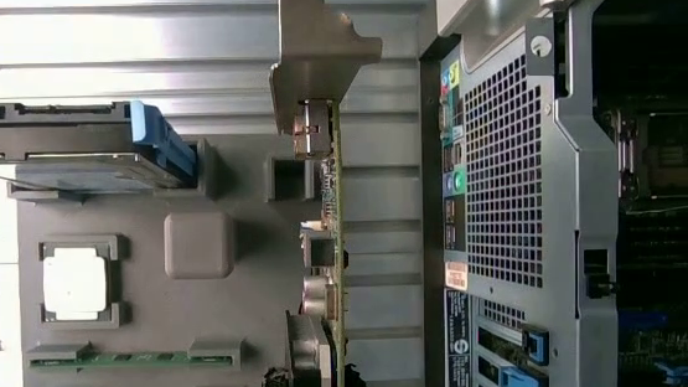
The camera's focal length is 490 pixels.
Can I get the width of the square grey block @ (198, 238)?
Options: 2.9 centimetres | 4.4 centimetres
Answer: 2.9 centimetres
